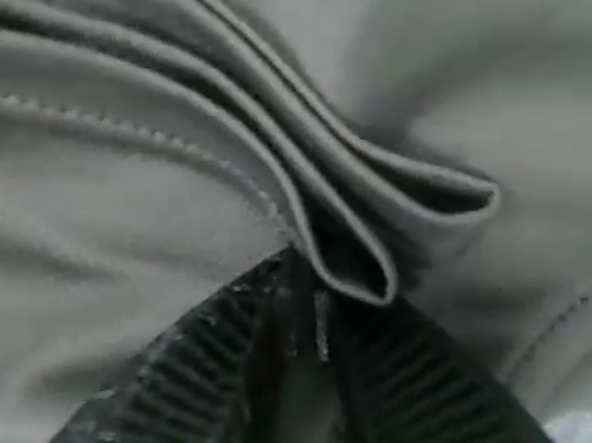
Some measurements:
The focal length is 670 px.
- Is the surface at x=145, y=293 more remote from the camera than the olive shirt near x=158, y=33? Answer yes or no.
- Yes
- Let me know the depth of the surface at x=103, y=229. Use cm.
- Estimated at 12.2 cm.
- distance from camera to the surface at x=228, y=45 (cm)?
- Its depth is about 10.4 cm.
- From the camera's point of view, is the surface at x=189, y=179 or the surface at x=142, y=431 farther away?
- It would be the surface at x=189, y=179.
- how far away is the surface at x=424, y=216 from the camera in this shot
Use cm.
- The depth is 11.1 cm.
